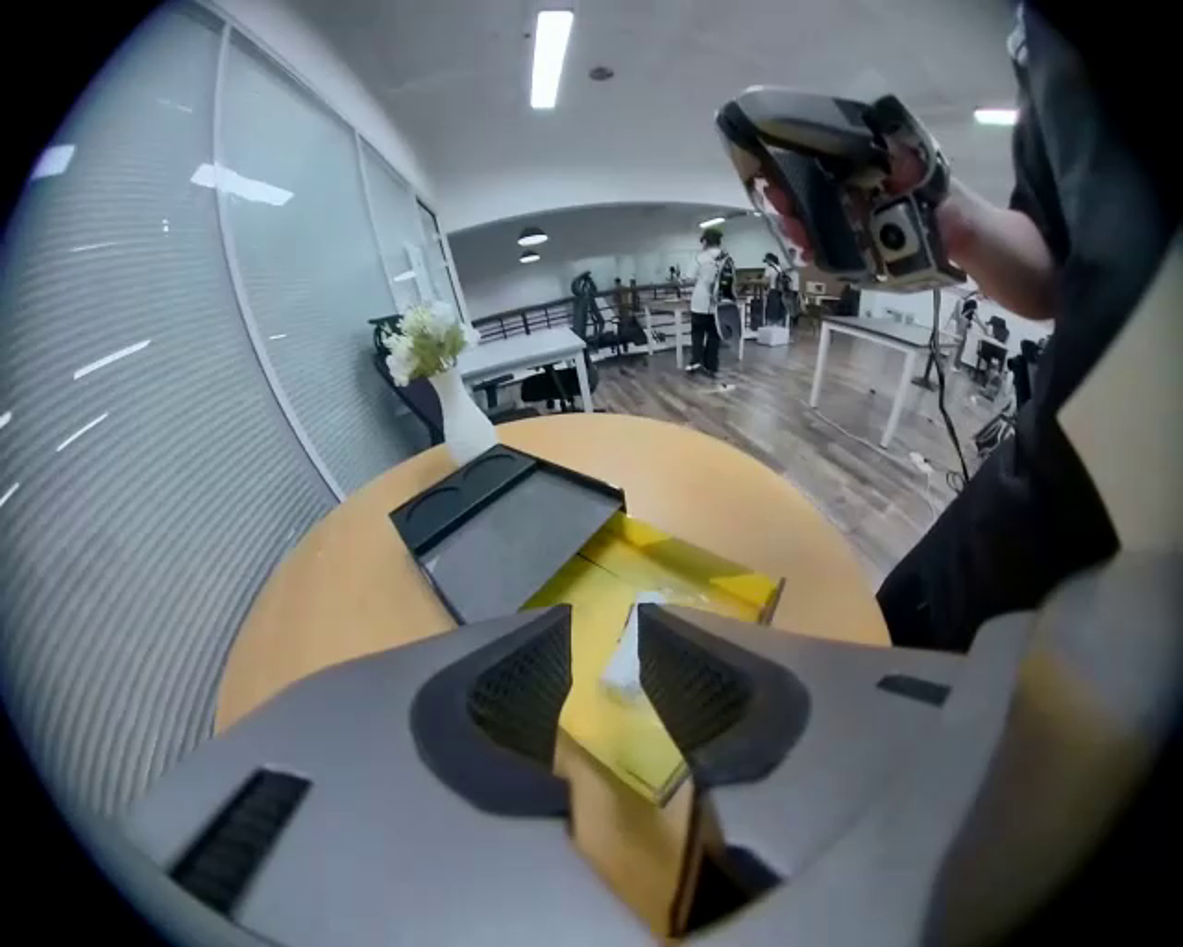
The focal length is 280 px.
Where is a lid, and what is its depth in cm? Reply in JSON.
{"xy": [511, 529], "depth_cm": 30.2}
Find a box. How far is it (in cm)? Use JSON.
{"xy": [694, 566], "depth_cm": 27.3}
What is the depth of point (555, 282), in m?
4.178
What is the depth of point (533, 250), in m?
3.820
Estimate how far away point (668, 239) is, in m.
3.774
